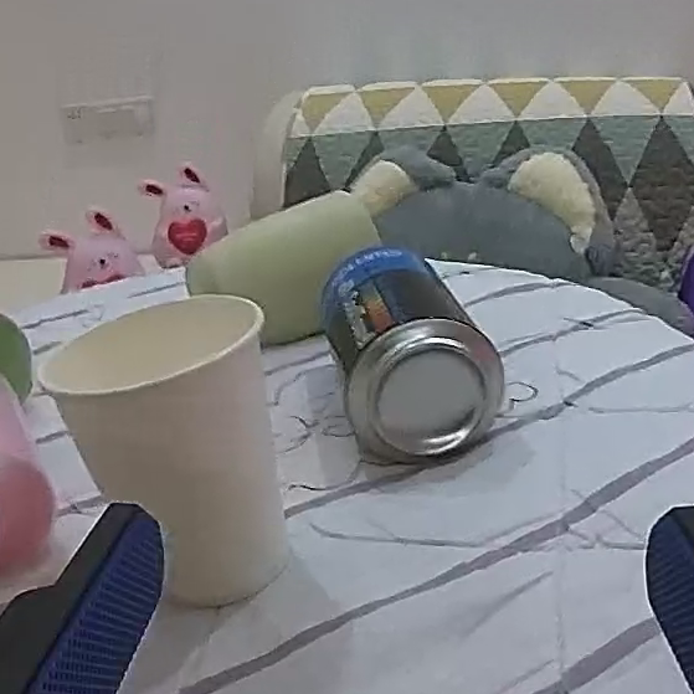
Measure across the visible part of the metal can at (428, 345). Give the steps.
True size ≈ 5.8 cm
Edge pixels: (339, 373), (480, 330)
Apparent size = √((480 - 339)² + (373 - 330)²) = 147 px
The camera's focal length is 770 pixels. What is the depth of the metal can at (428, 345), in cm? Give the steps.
Depth = focal length × true size / apparent size = 770 × 5.8 / 147 = 30.4 cm
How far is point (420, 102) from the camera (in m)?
1.192
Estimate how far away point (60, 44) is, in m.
1.439
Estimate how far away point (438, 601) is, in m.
0.226
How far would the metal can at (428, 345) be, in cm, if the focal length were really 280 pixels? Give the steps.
Depth = focal length × true size / apparent size = 280 × 5.8 / 147 = 11.0 cm
